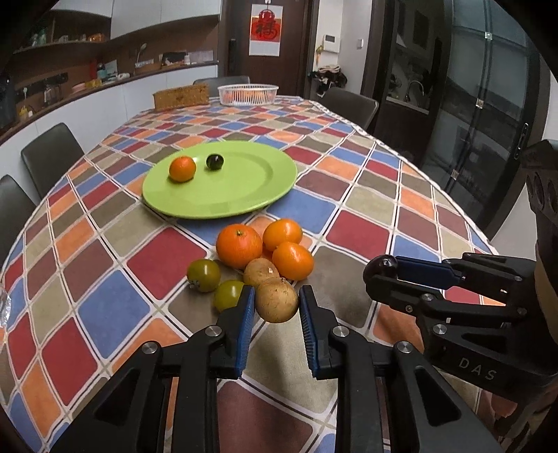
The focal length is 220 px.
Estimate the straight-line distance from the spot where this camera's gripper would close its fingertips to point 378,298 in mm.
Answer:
72

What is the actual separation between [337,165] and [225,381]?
1.191 ft

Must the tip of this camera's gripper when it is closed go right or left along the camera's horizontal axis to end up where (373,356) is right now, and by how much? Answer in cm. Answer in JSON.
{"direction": "right", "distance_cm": 3.7}

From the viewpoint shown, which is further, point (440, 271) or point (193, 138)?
point (193, 138)

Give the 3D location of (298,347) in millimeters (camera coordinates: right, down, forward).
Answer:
(16, 81, 142)

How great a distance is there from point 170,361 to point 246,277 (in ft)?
0.335

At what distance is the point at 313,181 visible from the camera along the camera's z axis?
1.026 feet

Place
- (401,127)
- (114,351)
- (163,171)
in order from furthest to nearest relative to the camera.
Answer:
(401,127), (163,171), (114,351)

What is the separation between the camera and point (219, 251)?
17.8 centimetres

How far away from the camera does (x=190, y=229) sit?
0.222 metres

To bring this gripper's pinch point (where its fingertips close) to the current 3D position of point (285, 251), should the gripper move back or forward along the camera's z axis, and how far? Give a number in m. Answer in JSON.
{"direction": "forward", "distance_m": 0.041}

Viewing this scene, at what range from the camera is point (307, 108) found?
2.517 feet

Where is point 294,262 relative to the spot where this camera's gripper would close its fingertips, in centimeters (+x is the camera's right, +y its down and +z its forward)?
(1.4, -1.5, 3.9)

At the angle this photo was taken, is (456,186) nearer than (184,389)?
No

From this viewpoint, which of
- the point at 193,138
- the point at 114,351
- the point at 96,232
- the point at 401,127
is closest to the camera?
the point at 114,351

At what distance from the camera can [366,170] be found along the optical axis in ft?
1.187

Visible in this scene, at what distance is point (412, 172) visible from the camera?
0.391m

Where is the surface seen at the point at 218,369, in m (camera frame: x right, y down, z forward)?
(-0.021, 0.048, 0.065)

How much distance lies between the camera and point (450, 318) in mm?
77

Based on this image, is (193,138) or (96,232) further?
(193,138)

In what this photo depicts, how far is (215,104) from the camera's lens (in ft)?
2.574

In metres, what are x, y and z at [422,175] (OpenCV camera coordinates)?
(0.320, -0.134, 0.378)

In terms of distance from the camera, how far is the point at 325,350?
2.88 inches

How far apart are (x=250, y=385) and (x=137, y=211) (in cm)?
24.4

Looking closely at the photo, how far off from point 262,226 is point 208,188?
0.103 meters

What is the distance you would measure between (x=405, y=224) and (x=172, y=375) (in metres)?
0.297

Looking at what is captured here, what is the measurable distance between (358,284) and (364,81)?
6.618 feet
